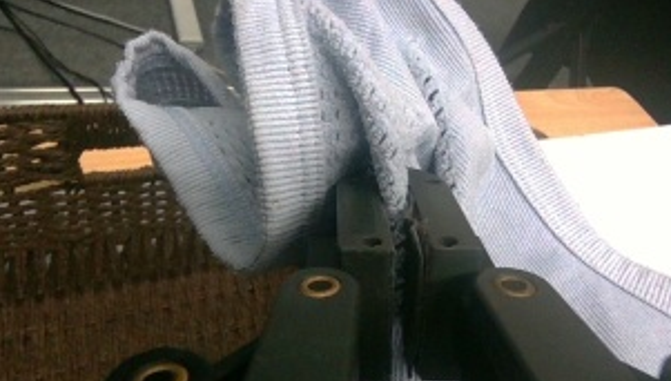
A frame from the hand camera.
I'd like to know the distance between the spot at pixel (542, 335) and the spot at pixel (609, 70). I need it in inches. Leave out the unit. 60.6
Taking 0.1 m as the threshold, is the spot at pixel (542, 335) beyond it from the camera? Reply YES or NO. NO
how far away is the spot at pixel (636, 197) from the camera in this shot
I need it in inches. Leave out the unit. 20.5
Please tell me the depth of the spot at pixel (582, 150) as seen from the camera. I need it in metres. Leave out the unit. 0.548
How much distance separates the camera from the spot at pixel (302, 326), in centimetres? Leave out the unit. 6.3
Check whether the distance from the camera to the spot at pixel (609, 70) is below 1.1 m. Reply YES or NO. NO
